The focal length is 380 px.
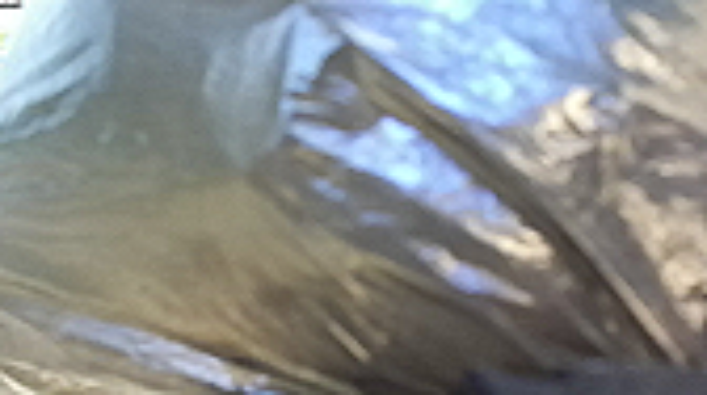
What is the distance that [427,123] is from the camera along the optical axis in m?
0.124

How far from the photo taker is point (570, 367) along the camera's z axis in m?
0.123

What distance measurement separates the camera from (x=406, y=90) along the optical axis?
0.407 ft

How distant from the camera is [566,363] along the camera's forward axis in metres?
0.124

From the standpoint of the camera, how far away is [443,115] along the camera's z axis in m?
0.122
